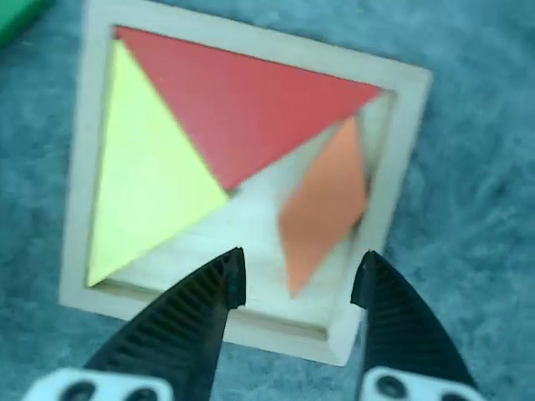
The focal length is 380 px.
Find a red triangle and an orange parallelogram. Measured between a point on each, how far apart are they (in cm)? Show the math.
Red triangle: at (243, 109), depth: about 13.9 cm
Orange parallelogram: at (325, 200), depth: about 14.9 cm
Gap in the image plane: about 4.6 cm
Depth gap = 14.9 - 13.9 = 1.0 cm
Distance = sqrt(gap in the image plane^2 + depth gap^2) = sqrt(4.6^2 + 1.0^2) = 4.7 cm
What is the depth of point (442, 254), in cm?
15.6
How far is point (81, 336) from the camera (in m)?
0.166
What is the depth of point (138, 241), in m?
0.153
